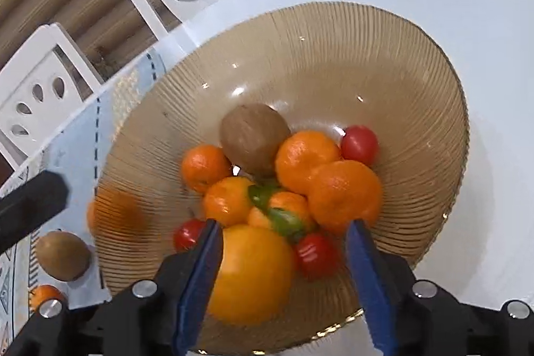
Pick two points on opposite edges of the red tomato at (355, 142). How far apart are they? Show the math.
Real size ≈ 2.6 cm
Edge pixels: (342, 139), (378, 149)
Apparent size = √((378 − 342)² + (149 − 139)²) = 37 px
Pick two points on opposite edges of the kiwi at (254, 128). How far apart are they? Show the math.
Real size ≈ 5.0 cm
Edge pixels: (238, 166), (265, 105)
Apparent size = √((265 − 238)² + (166 − 105)²) = 67 px
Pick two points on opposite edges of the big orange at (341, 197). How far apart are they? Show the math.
Real size ≈ 4.4 cm
Edge pixels: (309, 207), (381, 185)
Apparent size = √((381 − 309)² + (207 − 185)²) = 75 px
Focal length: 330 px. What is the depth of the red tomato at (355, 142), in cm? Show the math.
Distance from the camera = focal length × real size / apparent size = 330 × 2.6 / 37 = 23.2 cm
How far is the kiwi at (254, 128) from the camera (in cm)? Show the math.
Distance from the camera = focal length × real size / apparent size = 330 × 5.0 / 67 = 24.6 cm
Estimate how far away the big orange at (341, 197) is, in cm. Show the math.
Distance from the camera = focal length × real size / apparent size = 330 × 4.4 / 75 = 19.4 cm
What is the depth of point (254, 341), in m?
0.138
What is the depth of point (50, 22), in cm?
135.0
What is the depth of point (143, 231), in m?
0.234
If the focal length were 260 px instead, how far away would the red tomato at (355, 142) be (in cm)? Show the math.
Distance from the camera = focal length × real size / apparent size = 260 × 2.6 / 37 = 18.3 cm
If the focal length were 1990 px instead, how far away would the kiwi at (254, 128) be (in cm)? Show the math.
Distance from the camera = focal length × real size / apparent size = 1990 × 5.0 / 67 = 148.5 cm
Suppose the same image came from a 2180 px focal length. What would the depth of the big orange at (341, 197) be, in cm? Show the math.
Distance from the camera = focal length × real size / apparent size = 2180 × 4.4 / 75 = 127.9 cm
